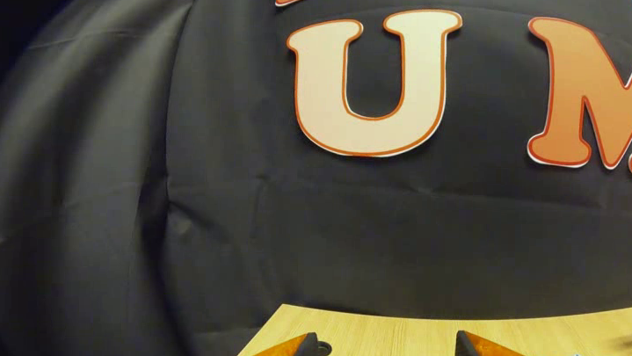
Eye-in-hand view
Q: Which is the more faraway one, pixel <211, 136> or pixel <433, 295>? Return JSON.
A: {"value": "pixel <211, 136>"}
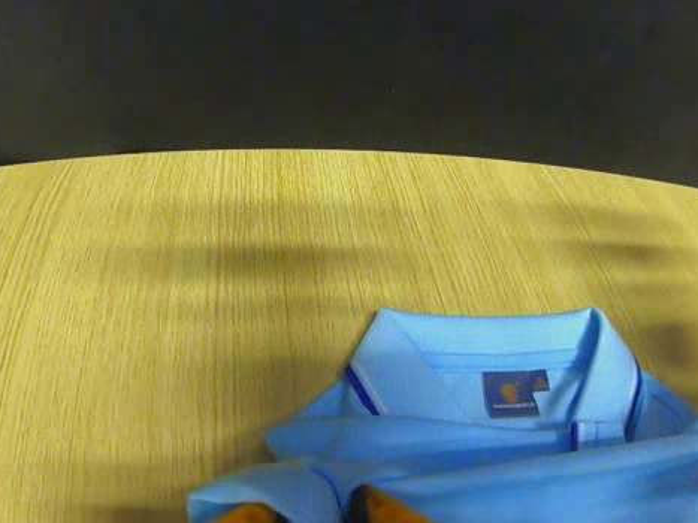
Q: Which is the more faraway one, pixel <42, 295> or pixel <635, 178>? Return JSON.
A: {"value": "pixel <635, 178>"}
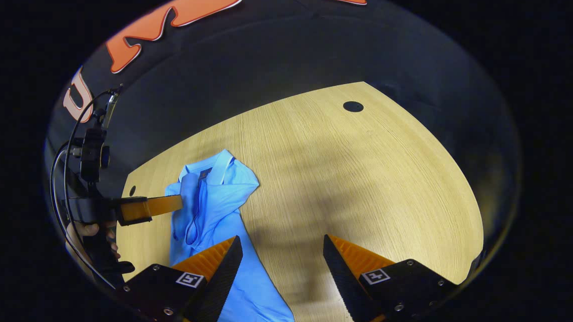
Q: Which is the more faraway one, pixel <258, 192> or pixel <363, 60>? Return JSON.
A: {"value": "pixel <363, 60>"}
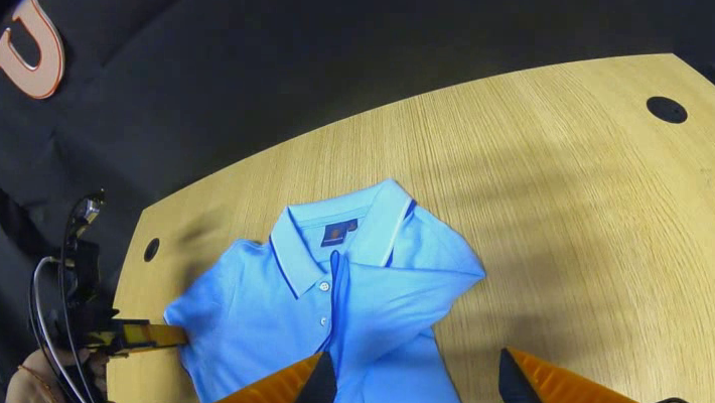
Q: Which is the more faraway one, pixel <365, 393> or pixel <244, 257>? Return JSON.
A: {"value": "pixel <244, 257>"}
